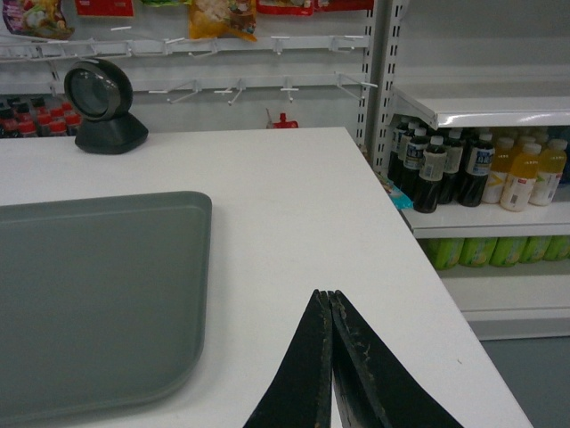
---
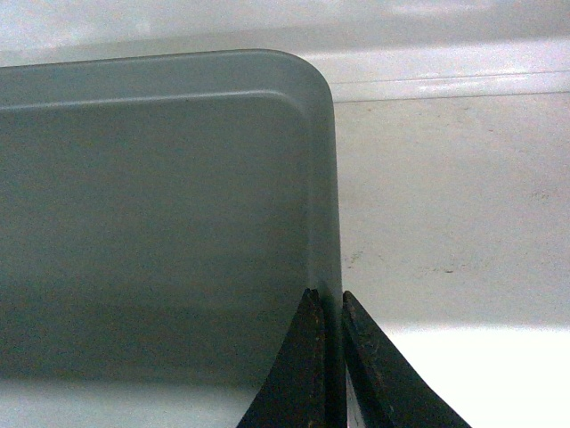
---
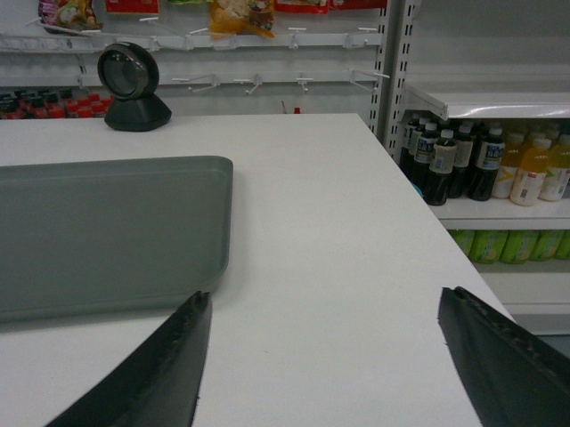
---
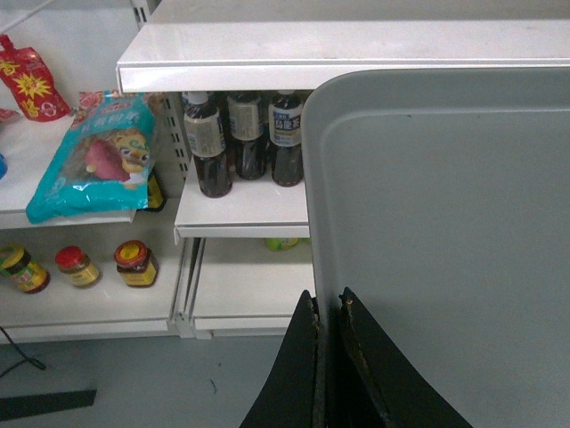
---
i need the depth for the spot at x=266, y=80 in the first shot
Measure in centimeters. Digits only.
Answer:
103.5
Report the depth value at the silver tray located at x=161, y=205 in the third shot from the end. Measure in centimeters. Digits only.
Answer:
12.8
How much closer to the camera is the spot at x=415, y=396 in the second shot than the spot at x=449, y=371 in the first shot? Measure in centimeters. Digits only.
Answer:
17.3
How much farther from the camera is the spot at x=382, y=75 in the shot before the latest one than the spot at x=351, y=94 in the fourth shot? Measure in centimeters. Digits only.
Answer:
94.0
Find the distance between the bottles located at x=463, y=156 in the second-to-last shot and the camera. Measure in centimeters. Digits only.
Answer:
99.3
